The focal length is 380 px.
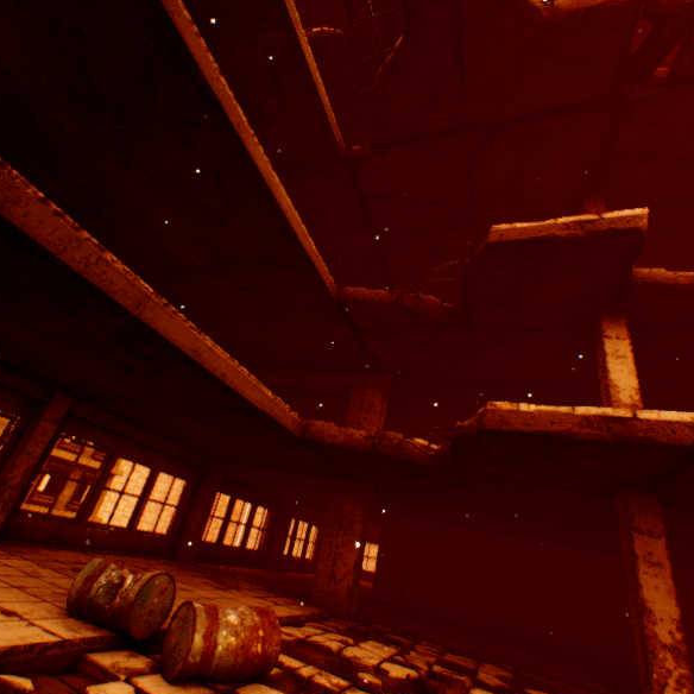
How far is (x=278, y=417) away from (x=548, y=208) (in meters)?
7.56

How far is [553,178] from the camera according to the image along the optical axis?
8.09m

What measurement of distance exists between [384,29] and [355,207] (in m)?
3.87

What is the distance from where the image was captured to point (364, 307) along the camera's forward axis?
8.07m

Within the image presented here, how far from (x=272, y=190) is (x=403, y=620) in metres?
9.81

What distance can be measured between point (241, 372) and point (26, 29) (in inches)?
191

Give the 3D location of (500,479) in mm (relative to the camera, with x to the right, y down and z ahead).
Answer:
(2587, 2239, 6574)

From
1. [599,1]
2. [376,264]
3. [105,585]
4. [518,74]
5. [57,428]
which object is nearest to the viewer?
[105,585]

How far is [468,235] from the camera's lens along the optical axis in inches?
386

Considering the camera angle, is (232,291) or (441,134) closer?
(441,134)

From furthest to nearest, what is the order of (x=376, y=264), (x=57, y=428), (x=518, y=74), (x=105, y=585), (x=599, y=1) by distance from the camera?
(x=376, y=264)
(x=57, y=428)
(x=518, y=74)
(x=599, y=1)
(x=105, y=585)

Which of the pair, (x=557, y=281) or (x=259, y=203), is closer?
(x=259, y=203)

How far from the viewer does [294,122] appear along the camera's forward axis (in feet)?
26.0

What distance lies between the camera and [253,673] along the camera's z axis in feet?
11.2

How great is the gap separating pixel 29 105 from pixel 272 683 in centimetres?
791

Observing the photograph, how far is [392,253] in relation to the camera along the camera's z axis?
1084cm

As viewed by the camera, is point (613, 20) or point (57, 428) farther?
point (57, 428)

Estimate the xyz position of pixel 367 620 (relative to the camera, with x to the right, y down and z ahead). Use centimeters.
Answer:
(42, 580, 818)

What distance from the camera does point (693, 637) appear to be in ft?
32.7

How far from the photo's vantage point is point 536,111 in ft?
22.9

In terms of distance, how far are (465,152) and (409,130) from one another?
125 centimetres

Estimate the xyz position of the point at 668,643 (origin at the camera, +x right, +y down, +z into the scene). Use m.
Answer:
(3.74, 3.46, 4.64)

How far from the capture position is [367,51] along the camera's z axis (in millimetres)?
9051
